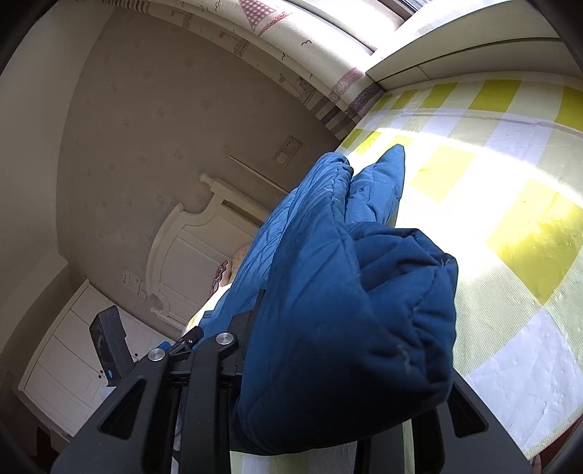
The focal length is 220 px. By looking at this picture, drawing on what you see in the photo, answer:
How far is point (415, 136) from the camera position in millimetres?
218

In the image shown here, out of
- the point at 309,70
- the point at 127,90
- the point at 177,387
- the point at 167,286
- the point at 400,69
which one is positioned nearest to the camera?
the point at 177,387

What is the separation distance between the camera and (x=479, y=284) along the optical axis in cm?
8.6

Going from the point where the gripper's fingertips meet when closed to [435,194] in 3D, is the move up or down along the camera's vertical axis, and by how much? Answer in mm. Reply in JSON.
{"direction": "up", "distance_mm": 74}

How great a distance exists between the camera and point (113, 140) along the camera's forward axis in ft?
3.61

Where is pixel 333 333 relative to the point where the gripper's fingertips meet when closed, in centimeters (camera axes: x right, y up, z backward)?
(0.9, 1.4, 7.8)

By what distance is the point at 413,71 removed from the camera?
26.8 centimetres

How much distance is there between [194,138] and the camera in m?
1.14

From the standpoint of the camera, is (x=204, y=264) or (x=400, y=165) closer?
(x=400, y=165)

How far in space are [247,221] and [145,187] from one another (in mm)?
789

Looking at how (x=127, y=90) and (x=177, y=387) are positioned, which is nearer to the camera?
(x=177, y=387)

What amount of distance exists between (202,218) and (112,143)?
37.24 inches

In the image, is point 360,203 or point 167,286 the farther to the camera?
point 167,286

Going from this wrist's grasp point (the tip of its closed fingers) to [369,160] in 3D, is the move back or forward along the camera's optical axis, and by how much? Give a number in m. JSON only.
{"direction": "forward", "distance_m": 0.178}

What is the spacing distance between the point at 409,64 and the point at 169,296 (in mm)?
2075

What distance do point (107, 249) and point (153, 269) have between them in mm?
616

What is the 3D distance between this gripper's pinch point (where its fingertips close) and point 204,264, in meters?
1.54

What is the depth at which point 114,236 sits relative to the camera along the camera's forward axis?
1499 mm

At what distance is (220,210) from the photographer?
4.334ft

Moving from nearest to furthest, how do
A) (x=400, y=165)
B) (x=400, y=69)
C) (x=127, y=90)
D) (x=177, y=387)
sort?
(x=177, y=387)
(x=400, y=165)
(x=400, y=69)
(x=127, y=90)

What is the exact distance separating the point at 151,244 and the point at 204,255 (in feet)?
1.65

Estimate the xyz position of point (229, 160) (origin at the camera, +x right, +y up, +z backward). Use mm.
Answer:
(-370, 466, -1211)

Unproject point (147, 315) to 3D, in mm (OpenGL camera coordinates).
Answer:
(-1561, -787, -1961)

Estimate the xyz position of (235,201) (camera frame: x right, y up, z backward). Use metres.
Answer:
(-0.338, 0.233, -1.280)

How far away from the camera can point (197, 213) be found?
1.37 metres

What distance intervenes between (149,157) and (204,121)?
1.529 ft

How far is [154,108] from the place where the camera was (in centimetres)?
102.3
